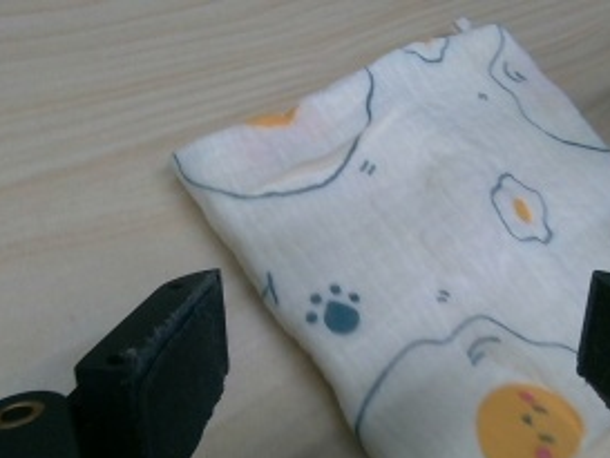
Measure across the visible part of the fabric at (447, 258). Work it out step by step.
Actual span ≈ 14.0 cm
Endpoints: (302, 103), (607, 430)
Span in the image = √((607 − 302)² + (430 − 103)²) = 447 px
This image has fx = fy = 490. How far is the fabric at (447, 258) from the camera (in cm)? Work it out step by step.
Distance from the camera = focal length × actual span / span in the image = 490 × 14.0 / 447 = 15.3 cm
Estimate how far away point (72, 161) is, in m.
0.151
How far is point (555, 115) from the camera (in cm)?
20.0
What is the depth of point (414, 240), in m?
0.153
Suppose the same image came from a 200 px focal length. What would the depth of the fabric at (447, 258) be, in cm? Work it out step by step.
Distance from the camera = focal length × actual span / span in the image = 200 × 14.0 / 447 = 6.3 cm
